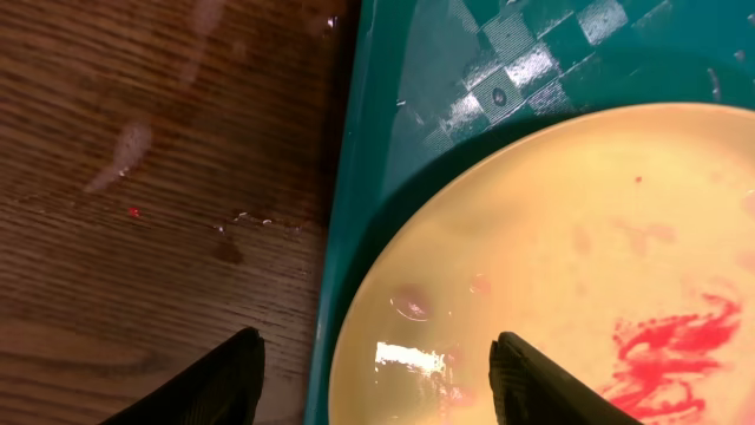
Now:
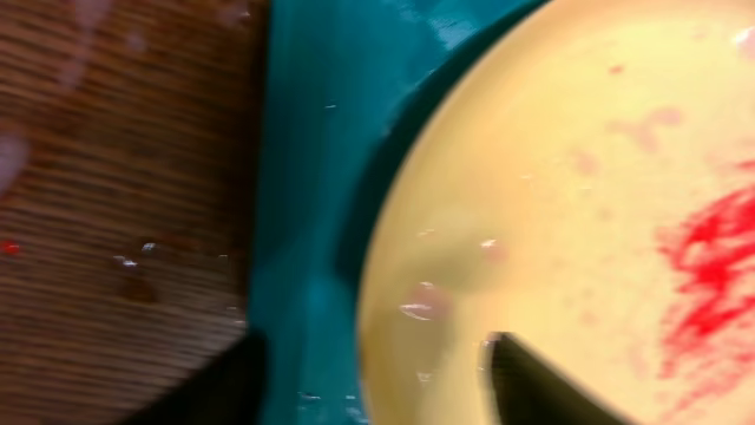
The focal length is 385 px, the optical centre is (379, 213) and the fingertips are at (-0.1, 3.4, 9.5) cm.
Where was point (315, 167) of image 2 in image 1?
[380, 156]
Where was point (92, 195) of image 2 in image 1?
[198, 172]
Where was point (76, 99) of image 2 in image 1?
[190, 94]
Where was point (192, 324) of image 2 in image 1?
[269, 283]
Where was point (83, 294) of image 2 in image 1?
[186, 253]
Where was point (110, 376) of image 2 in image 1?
[202, 321]
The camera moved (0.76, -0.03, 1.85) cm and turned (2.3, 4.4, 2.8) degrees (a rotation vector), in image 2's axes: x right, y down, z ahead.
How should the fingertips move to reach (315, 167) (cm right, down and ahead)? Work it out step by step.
Same point in image 1: (380, 156)
Lens distortion: small
Without the rotation = (380, 156) rotated by (-2.3, -4.4, -2.8) degrees = (348, 172)
Parallax in x = 348 − 315 = 33 px
Pixels from centre = 348 − 379 = -31 px
Depth = (focal length × move right − pixels from centre × move ahead) / parallax = (385 × 0.76 − (-31) × 1.85) / 33 = (292.6 − (-57.35)) / 33 = 349.95 / 33 = 10.6 cm
Right of the camera = (x − centre x) × depth / focal length = (315 − 379) × 10.6 / 385 = -1.8 cm
Down from the camera = (y − centre y) × depth / focal length = (167 − 213) × 10.6 / 385 = -1.3 cm
Offset = (right, down, depth) − fingertips = (-1.8, -1.3, 10.6) − (-0.1, 3.4, 9.5) = (-1.7, -4.7, 1.1) cm
Would closing now pinch that exact spot? no
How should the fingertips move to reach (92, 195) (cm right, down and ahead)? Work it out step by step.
Same point in image 1: (198, 172)
Lens distortion: small
Without the rotation = (198, 172) rotated by (-2.3, -4.4, -2.8) degrees = (160, 196)
Parallax in x = 160 − 92 = 68 px
Pixels from centre = 160 − 379 = -219 px
Depth = (focal length × move right − pixels from centre × move ahead) / parallax = (385 × 0.76 − (-219) × 1.85) / 68 = (292.6 − (-405.15)) / 68 = 697.75 / 68 = 10.3 cm
Right of the camera = (x − centre x) × depth / focal length = (92 − 379) × 10.3 / 385 = -7.7 cm
Down from the camera = (y − centre y) × depth / focal length = (195 − 213) × 10.3 / 385 = -0.5 cm
Offset = (right, down, depth) − fingertips = (-7.7, -0.5, 10.3) − (-0.1, 3.4, 9.5) = (-7.6, -3.9, 0.8) cm
Would closing now pinch that exact spot? no
